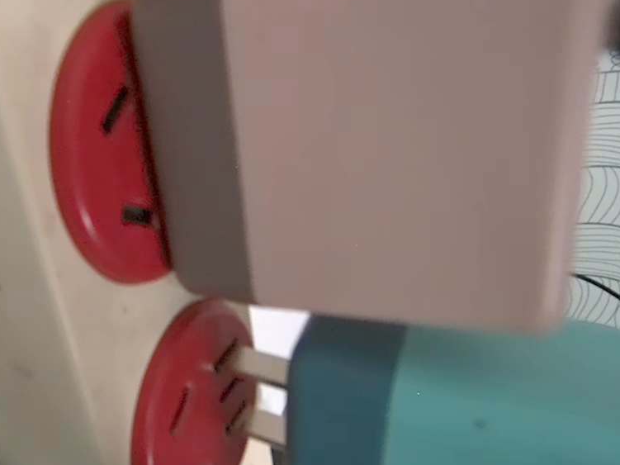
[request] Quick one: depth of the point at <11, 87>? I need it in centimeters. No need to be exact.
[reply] 5 centimeters
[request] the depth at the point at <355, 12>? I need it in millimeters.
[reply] 59 millimeters
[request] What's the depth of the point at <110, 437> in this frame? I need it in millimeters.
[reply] 71 millimeters
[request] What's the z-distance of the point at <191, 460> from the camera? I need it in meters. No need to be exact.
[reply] 0.09 meters
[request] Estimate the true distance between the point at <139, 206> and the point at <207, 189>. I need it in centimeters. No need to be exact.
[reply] 1 centimeter
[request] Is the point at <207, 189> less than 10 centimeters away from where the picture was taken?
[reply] yes
